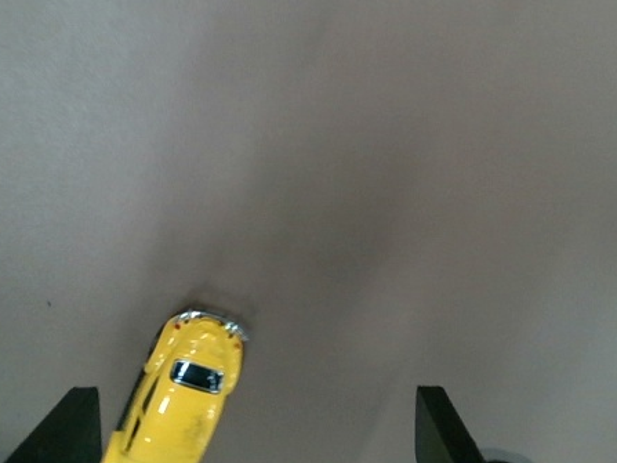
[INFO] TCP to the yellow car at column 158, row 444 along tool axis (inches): 3.7
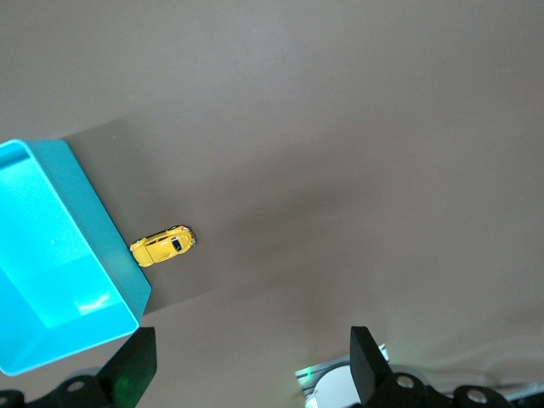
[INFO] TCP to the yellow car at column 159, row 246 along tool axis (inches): 15.1
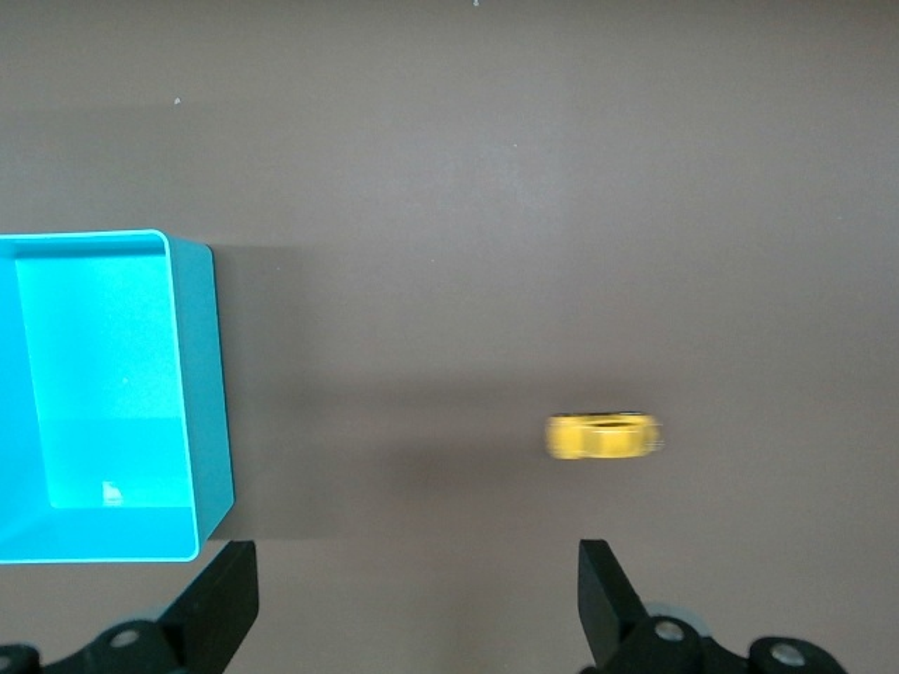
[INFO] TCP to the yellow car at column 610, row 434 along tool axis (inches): 15.2
